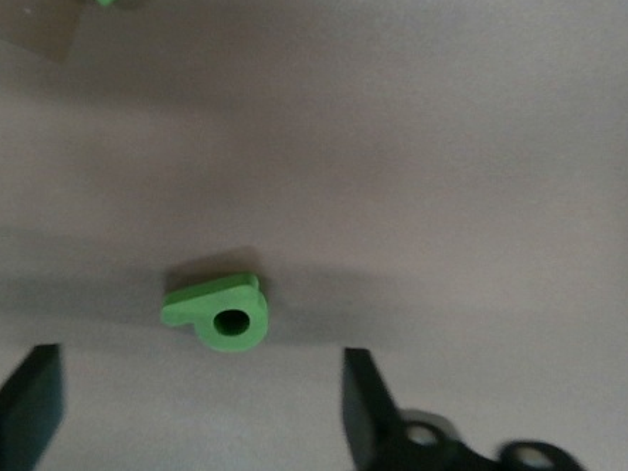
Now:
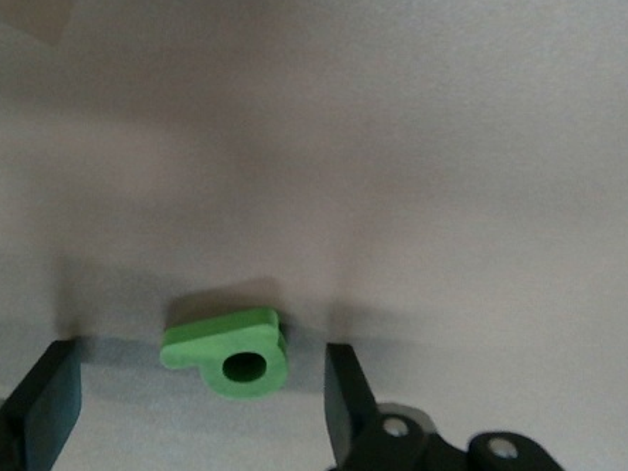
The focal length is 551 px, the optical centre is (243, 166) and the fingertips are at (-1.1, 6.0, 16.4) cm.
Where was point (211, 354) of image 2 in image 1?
[203, 311]
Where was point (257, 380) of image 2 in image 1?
[243, 334]
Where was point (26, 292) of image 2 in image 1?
[49, 266]
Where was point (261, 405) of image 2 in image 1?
[249, 357]
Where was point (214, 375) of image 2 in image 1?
[207, 330]
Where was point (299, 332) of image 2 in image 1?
[279, 291]
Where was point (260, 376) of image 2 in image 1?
[245, 330]
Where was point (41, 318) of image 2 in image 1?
[63, 288]
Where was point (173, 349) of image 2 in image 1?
[171, 309]
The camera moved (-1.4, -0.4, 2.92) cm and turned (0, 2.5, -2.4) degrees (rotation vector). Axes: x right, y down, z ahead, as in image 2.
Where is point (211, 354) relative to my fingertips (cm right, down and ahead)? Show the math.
Match in image 1: (203, 311)
Lens distortion: small
Corrected for the turn = (203, 311) rotated by (0, -2.5, 2.4) degrees = (173, 309)
Shift in y = 309 − 354 = -45 px
Pixels from centre = 309 − 166 = 143 px
Depth = (focal length × move down − pixels from centre × move ahead) ÷ shift = (551 × (-0.4) − 143 × 2.92) ÷ (-45) = (-220.4 − 417.56) ÷ (-45) = -637.96 ÷ (-45) = 14.2 cm
Right of the camera = (x − centre x) × depth ÷ focal length = (211 − 243) × 14.2 ÷ 551 = -0.8 cm
Down from the camera = (y − centre y) × depth ÷ focal length = (354 − 166) × 14.2 ÷ 551 = 4.8 cm
From the fingertips = (right, down, depth) − fingertips = (-0.8, 4.8, 14.2) − (-1.1, 6.0, 16.4) = (0.3, -1.2, -2.2) cm
Between the fingers? maybe
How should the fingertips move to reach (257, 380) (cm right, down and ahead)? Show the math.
Match in image 1: (243, 334)
Lens distortion: small
Corrected for the turn = (243, 334) rotated by (0, -2.5, 2.4) degrees = (212, 334)
Shift in y = 334 − 380 = -46 px
Pixels from centre = 334 − 166 = 168 px
Depth = (focal length × move down − pixels from centre × move ahead) ÷ shift = (551 × (-0.4) − 168 × 2.92) ÷ (-46) = (-220.4 − 490.56) ÷ (-46) = -710.96 ÷ (-46) = 15.5 cm
Right of the camera = (x − centre x) × depth ÷ focal length = (257 − 243) × 15.5 ÷ 551 = 0.4 cm
Down from the camera = (y − centre y) × depth ÷ focal length = (380 − 166) × 15.5 ÷ 551 = 6.0 cm
From the fingertips = (right, down, depth) − fingertips = (0.4, 6.0, 15.5) − (-1.1, 6.0, 16.4) = (1.5, 0.0, -0.9) cm
Between the fingers? yes
